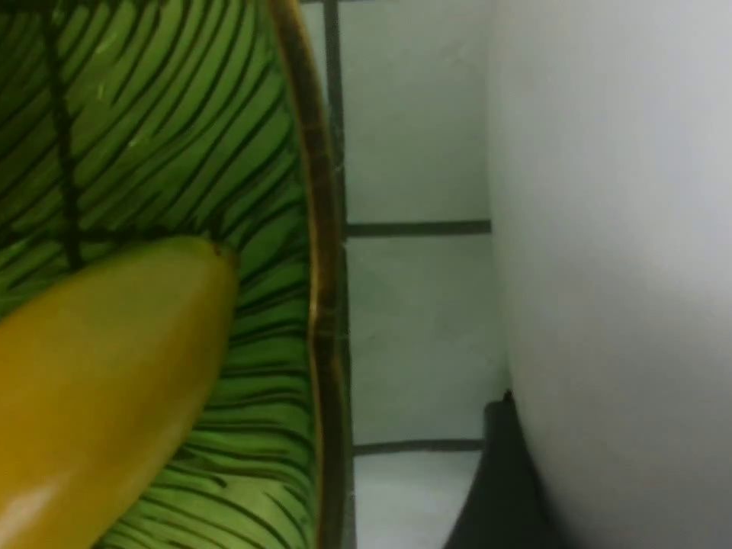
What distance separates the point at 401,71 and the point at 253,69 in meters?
0.026

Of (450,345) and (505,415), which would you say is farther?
(450,345)

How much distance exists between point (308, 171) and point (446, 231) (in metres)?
0.027

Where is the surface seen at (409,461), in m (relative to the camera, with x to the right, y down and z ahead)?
(0.008, 0.036, 0.132)

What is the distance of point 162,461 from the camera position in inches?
4.32

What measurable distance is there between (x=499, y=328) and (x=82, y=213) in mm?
80

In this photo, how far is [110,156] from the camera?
0.130 m

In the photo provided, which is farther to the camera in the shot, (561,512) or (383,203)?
(383,203)

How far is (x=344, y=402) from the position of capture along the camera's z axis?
0.130 m

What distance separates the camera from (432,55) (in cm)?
12.4

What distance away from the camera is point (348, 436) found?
0.132 m

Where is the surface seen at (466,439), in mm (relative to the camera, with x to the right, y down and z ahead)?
(19, 32, 131)

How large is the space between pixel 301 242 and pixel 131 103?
1.53 inches

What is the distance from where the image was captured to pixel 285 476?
0.425 feet

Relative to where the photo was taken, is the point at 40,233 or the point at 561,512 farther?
the point at 40,233

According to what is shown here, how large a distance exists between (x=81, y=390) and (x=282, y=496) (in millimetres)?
47

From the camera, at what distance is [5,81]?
0.132m

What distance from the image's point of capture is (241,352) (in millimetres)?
129

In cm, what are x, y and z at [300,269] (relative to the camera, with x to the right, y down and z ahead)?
(-1.2, -0.1, 12.8)

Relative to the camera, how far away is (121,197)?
0.131 m

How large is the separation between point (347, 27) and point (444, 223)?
3.9 centimetres
